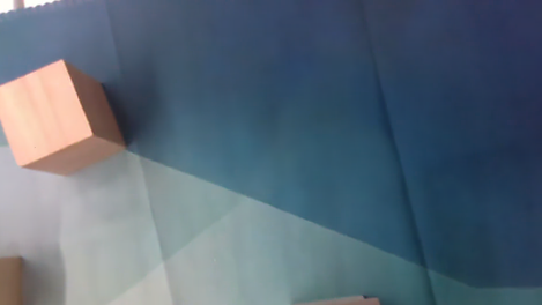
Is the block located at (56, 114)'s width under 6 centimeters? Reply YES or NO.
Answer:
NO
